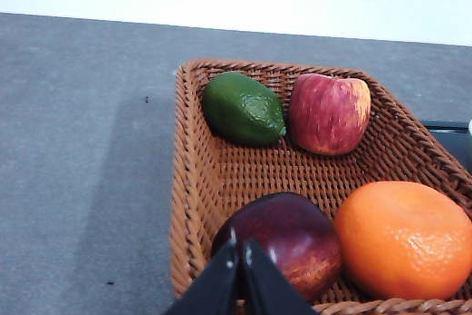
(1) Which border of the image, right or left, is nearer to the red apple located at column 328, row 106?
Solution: right
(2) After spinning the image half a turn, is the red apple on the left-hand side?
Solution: yes
